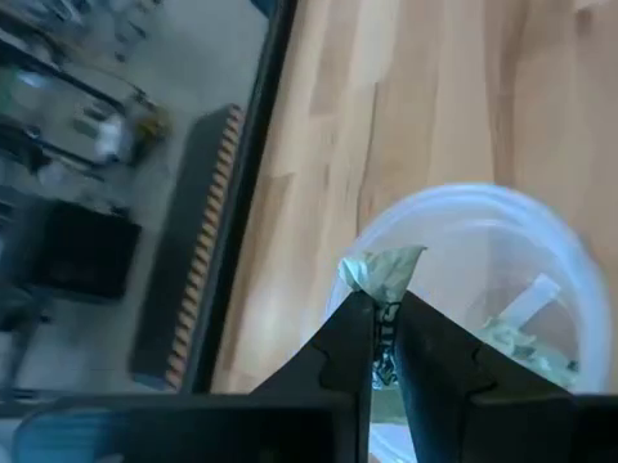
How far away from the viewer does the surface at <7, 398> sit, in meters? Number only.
2.64
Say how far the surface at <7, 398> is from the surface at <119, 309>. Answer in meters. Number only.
0.96
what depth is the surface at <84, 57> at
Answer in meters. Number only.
3.33
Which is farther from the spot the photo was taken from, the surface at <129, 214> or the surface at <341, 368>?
surface at <129, 214>
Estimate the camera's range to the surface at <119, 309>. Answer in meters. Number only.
2.42
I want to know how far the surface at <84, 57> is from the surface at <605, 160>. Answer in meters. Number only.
3.86
